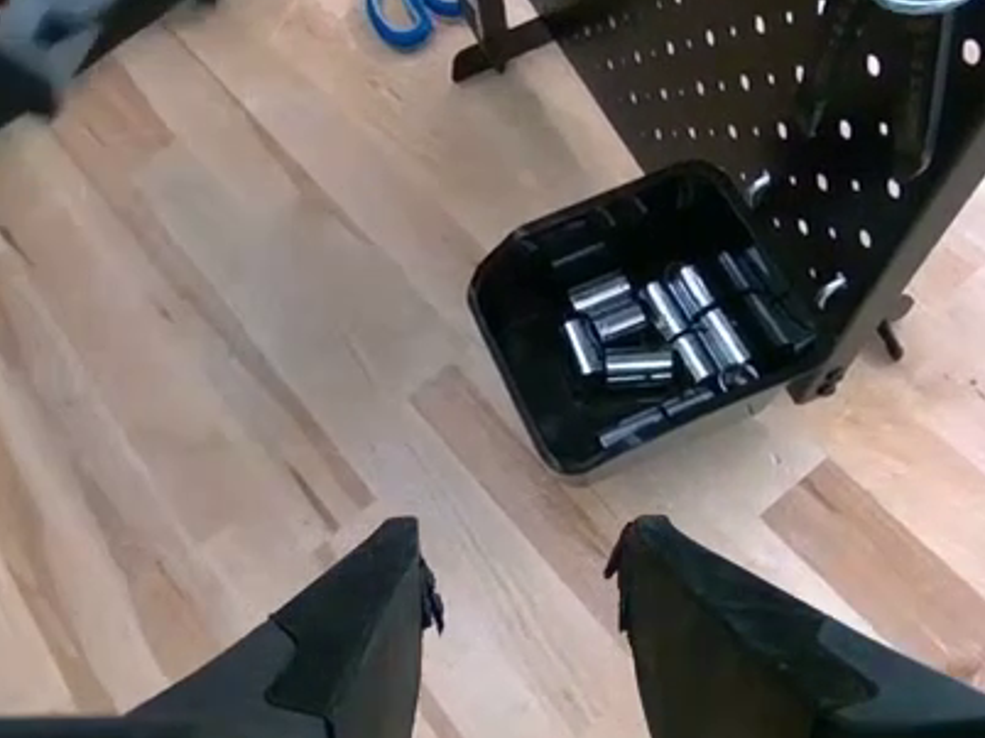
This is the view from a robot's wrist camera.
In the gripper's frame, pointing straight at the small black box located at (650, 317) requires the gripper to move down.
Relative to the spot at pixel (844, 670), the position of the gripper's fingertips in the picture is higher.
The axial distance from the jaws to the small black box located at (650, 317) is 9.1 in.
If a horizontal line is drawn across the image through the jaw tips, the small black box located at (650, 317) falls above it.
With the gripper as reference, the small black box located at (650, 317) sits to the right.
